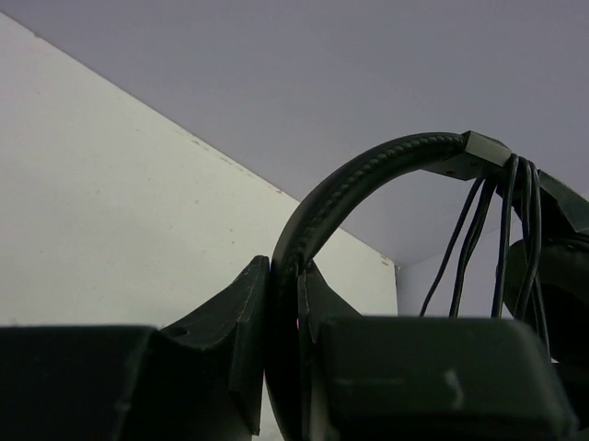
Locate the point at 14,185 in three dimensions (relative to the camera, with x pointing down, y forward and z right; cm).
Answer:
(-5.8, 51.2, -40.8)

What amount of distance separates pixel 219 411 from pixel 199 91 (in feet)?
2.38

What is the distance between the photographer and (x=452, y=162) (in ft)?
0.51

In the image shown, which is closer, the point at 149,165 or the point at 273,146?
the point at 149,165

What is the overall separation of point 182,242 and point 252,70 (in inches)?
13.41

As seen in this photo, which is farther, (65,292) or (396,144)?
(65,292)

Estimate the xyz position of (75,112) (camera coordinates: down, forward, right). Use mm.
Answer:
(-198, 623, -387)

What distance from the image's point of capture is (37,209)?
0.52m

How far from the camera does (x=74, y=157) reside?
0.59 m

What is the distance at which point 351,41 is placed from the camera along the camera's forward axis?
601mm

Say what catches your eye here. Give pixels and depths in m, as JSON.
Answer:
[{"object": "headband", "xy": [368, 170], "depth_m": 0.135}]

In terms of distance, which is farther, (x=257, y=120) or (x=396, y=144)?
(x=257, y=120)

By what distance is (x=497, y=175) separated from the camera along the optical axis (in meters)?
0.17

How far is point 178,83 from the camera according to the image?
692mm

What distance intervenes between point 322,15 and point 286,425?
0.61m

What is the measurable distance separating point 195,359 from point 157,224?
2.088 feet

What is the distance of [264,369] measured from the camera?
0.394 ft

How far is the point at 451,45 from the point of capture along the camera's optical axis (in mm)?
589
